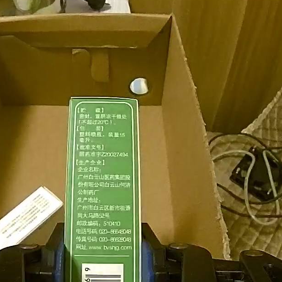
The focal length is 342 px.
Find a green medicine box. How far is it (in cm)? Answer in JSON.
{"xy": [103, 180], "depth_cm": 12.5}
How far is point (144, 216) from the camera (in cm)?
33.0
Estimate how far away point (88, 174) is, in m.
0.13
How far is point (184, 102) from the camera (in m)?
0.28
